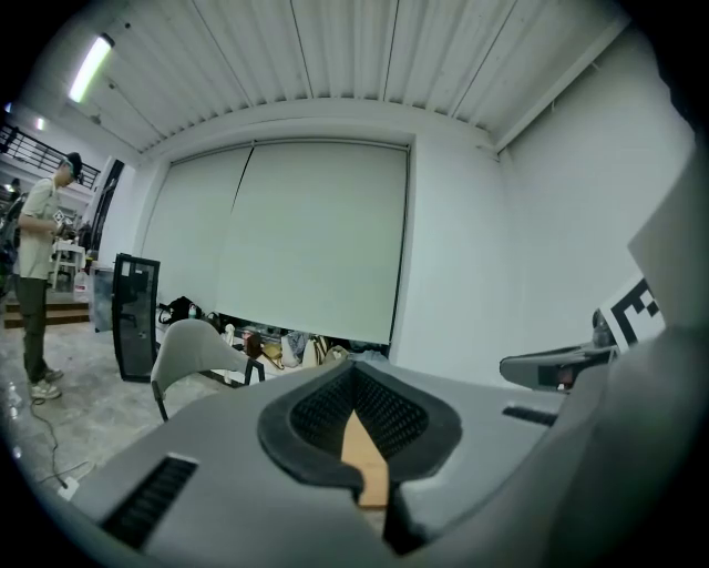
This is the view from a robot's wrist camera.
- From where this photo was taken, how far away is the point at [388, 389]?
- 7.5 centimeters
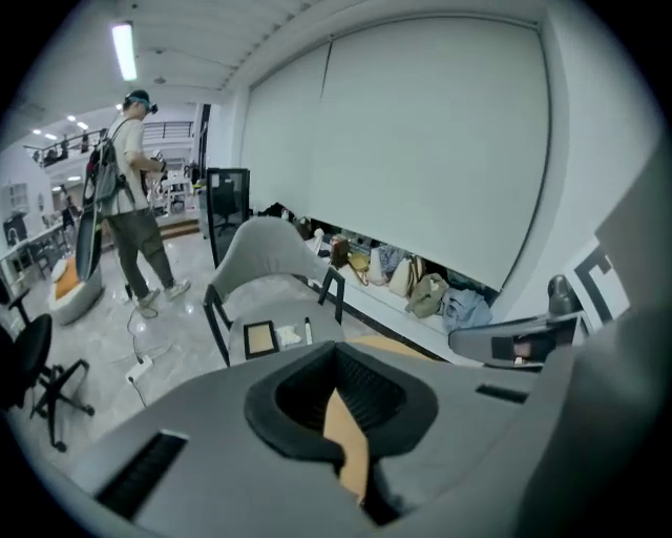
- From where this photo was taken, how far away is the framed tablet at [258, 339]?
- 49.7 centimeters
